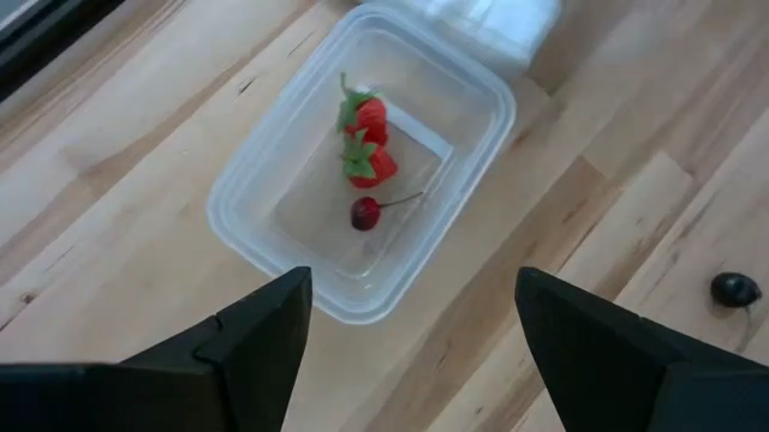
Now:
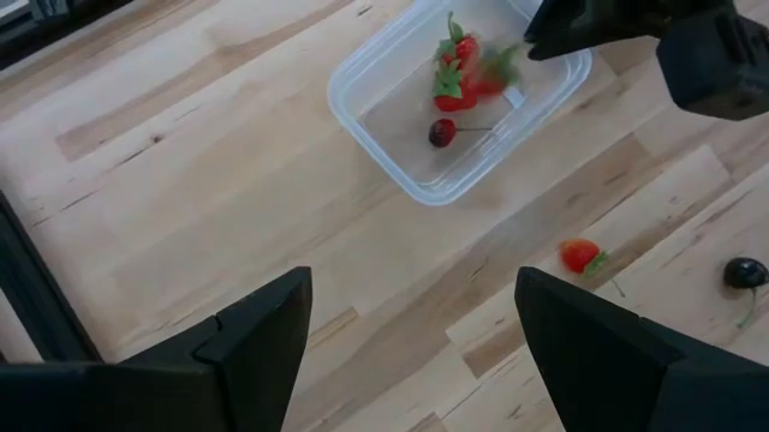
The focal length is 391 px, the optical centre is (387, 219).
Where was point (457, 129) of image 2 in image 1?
[381, 205]
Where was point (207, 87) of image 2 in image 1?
[77, 221]
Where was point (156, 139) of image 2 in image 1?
[28, 299]
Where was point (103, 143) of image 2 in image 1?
out of view
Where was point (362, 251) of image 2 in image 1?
[304, 372]
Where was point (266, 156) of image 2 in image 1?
[167, 288]
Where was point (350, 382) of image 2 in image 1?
out of view
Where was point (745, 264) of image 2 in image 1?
[731, 281]
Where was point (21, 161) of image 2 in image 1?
out of view
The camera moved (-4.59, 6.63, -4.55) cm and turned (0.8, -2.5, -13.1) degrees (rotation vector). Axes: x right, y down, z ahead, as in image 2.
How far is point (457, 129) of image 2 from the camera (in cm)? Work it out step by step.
In image 1: (381, 205)
Lens distortion: small
Without the rotation = (381, 205) rotated by (-0.8, 2.5, 13.1) degrees = (401, 211)
Parallax in y = 211 - 129 = 82 px
Pixels from centre = 211 - 219 = -8 px
Depth = (focal length * move down - pixels from centre * move ahead) / parallax = (391 * 6.63 - (-8) * (-4.55)) / 82 = (2592.33 - 36.4) / 82 = 2555.93 / 82 = 31.2 cm
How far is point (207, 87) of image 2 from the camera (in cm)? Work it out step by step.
In image 1: (77, 221)
Lens distortion: small
Without the rotation = (77, 221) rotated by (-0.8, 2.5, 13.1) degrees = (111, 160)
Parallax in x = 111 - 207 = -96 px
Pixels from centre = 111 - 387 = -276 px
Depth = (focal length * move right - pixels from centre * move ahead) / parallax = (391 * (-4.59) - (-276) * (-4.55)) / (-96) = (-1794.69 - 1255.8) / (-96) = -3050.49 / (-96) = 31.8 cm
